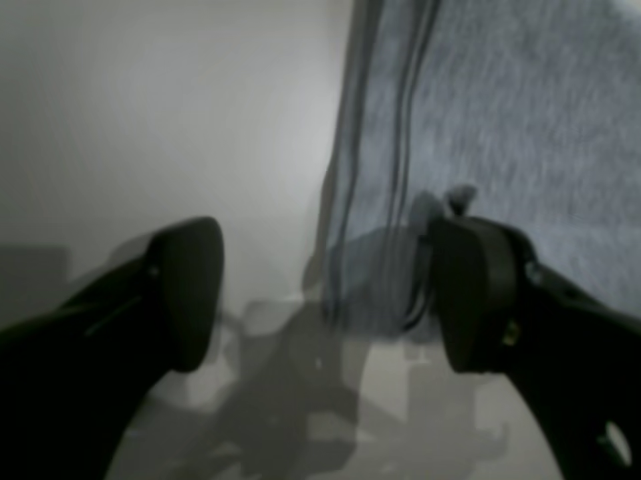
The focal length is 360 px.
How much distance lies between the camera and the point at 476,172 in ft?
0.438

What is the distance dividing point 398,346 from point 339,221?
0.169 ft

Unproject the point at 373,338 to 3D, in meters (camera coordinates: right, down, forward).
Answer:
(0.019, 0.035, 0.130)

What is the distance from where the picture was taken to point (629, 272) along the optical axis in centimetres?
13.0

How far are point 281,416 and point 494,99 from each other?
0.455ft

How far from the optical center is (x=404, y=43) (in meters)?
0.122

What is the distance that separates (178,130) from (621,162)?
16.6cm

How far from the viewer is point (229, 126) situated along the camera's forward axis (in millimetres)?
116

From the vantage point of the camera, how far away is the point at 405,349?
13.3cm

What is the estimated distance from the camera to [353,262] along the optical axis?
0.406 ft

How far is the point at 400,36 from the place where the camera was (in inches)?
4.80

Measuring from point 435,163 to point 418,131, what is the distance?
0.042ft

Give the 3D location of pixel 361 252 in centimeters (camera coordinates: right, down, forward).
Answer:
(1.4, 0.4, 12.4)

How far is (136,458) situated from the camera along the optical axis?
116mm

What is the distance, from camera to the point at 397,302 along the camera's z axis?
12.8 cm

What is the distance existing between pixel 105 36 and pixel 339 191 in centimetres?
8.3

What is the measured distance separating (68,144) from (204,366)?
7.8 cm

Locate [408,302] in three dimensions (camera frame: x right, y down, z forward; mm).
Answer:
(31, 22, 129)
